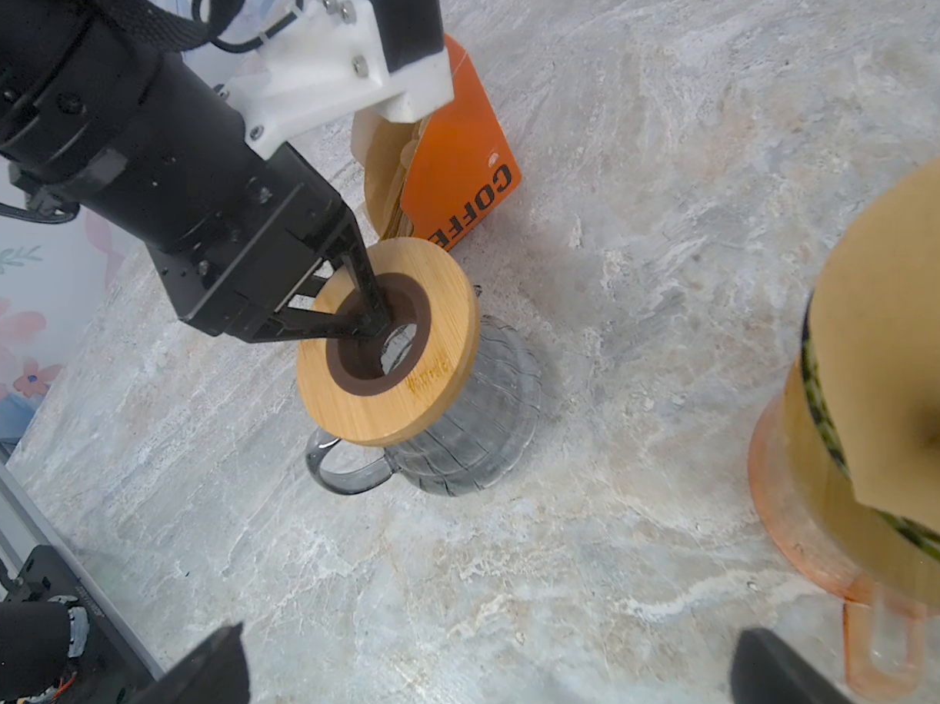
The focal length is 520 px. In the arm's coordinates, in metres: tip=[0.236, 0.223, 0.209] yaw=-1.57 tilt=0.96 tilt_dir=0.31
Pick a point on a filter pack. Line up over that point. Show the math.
Filter pack: pixel (456, 164)
Going straight down, the gripper lands at: (645, 626)
Gap right in the picture ≈ -0.076 m
Gap up in the picture ≈ 0.253 m
Picture right, in the arm's axes = (cos(yaw), sin(yaw)) = (cos(-1.57), sin(-1.57)) = (0.001, -1.000)
Picture up, in the arm's axes = (-sin(yaw), cos(yaw)) = (1.000, 0.001)
Move = gap right × picture right + gap up × picture up = -0.076 × (0.001, -1.000) + 0.253 × (1.000, 0.001) = (0.253, 0.076) m
New position = tip + move = (0.236, 0.223) + (0.253, 0.076) = (0.489, 0.299) m
Length of the move = √(0.253² + 0.076²) = 0.264 m
Lined up before the move (within 0.02 m)? 0.264 ≥ 0.02, so no
